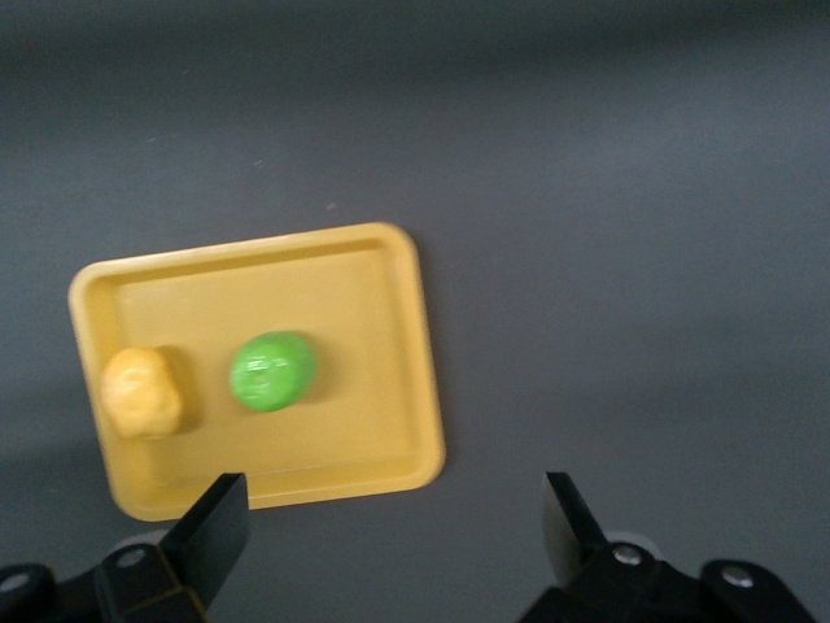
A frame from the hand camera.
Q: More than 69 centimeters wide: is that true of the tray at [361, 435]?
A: no
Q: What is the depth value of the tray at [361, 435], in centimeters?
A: Close to 51.3 centimeters.
